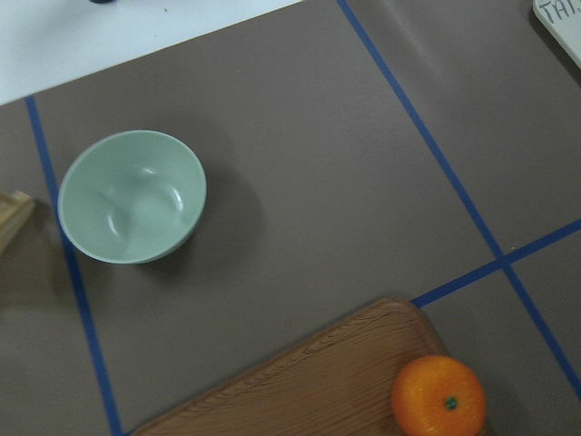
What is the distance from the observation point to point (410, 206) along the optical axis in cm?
45.2

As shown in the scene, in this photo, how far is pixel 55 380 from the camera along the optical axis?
0.395m

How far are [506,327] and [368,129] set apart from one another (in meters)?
0.252

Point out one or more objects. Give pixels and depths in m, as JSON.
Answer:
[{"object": "pale green bowl", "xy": [132, 195], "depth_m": 0.443}]

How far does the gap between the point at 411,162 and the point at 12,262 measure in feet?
1.432

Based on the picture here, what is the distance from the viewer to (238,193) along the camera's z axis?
0.458 metres

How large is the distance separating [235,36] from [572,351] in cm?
50.9

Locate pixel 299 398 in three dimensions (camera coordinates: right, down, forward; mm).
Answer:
(7, 160, 380)

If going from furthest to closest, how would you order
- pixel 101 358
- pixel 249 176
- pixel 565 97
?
pixel 565 97, pixel 249 176, pixel 101 358

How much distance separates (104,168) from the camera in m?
0.423

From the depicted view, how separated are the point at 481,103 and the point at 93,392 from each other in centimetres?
51.5

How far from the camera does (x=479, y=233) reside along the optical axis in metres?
0.441

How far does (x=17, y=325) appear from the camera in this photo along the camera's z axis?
41.2cm

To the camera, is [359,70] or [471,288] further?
[359,70]

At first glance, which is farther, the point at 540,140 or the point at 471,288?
the point at 540,140

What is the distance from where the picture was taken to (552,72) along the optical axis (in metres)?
0.508

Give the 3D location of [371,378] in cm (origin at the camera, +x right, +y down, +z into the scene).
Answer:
(7.4, 14.4, 38.6)

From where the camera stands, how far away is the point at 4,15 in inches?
21.52
